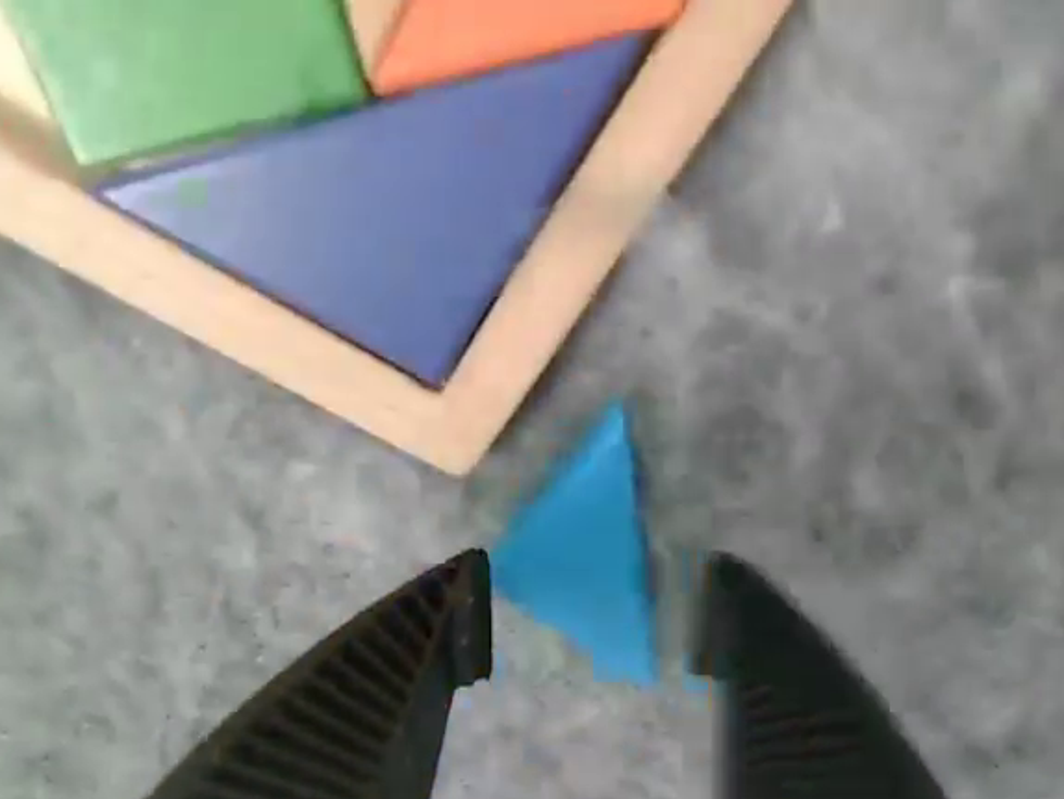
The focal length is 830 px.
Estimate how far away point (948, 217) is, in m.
0.112
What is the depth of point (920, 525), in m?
0.130
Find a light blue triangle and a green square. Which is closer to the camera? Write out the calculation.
Light blue triangle: at (568, 560), depth ~ 12.6 cm
Green square: at (145, 78), depth ~ 9.4 cm
Comparison: 9.4 < 12.6
Closer to the camera: green square
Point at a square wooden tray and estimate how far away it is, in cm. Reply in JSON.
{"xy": [8, 175], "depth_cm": 10.2}
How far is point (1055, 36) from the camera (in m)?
0.103
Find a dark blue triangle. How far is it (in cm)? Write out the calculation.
Position in the image: (388, 217)
Edges: (371, 107), (447, 374)
Size in the image = sqrt((447 - 371)**2 + (374 - 107)**2) = 278 px
True size ~ 3.4 cm
Depth = focal length * true size / size in the image = 830 * 3.4 / 278 = 10.2 cm
